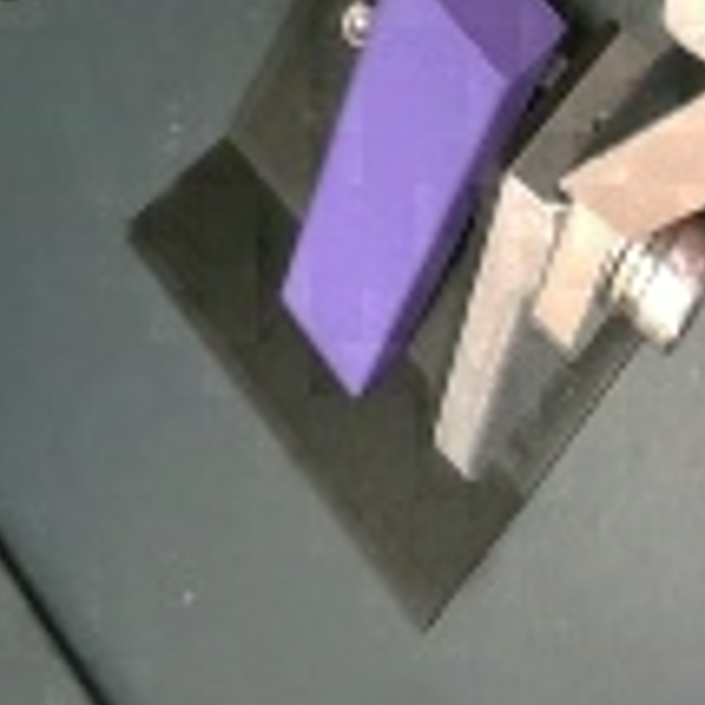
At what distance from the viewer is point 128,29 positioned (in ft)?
1.085

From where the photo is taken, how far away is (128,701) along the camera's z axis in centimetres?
35.7

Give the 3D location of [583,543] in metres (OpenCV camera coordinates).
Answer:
(0.061, 0.039, 0.291)

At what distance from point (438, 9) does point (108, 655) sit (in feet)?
0.736

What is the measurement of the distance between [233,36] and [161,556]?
0.433 feet

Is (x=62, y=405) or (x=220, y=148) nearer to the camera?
(x=220, y=148)

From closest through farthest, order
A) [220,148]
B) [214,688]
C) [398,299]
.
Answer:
[398,299] < [220,148] < [214,688]

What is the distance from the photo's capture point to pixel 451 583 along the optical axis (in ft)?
0.901

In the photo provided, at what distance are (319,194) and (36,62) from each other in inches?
5.58

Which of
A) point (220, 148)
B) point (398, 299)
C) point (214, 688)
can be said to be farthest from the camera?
point (214, 688)

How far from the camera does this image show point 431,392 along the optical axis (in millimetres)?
295

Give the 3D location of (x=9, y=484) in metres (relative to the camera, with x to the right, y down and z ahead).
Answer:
(-0.127, 0.037, 0.370)

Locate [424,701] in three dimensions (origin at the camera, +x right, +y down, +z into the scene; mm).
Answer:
(21, 78, 313)

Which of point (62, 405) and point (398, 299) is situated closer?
point (398, 299)

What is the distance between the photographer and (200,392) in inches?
13.09

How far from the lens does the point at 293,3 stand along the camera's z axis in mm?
307

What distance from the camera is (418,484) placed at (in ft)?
0.930

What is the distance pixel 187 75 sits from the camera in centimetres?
32.4

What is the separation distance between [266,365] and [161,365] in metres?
0.064

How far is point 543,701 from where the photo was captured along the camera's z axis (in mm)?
299

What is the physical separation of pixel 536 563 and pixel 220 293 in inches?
4.10
